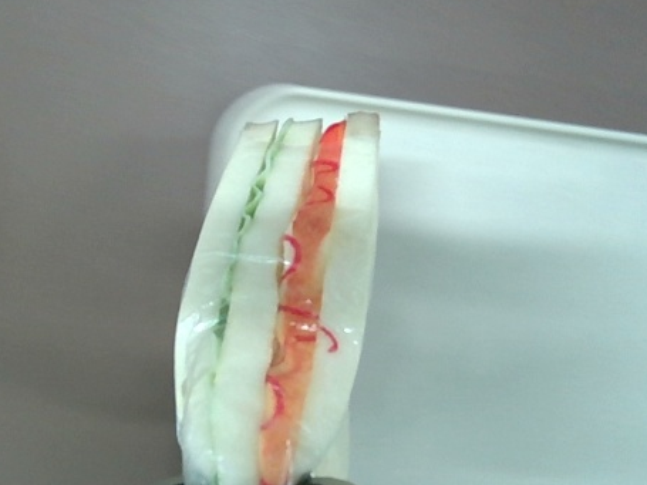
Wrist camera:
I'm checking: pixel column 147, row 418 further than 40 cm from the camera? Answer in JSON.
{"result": false}

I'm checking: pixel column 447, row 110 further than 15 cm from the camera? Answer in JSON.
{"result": true}

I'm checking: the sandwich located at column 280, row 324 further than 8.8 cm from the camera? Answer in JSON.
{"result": true}

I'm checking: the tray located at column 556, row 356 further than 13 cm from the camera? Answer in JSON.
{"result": true}

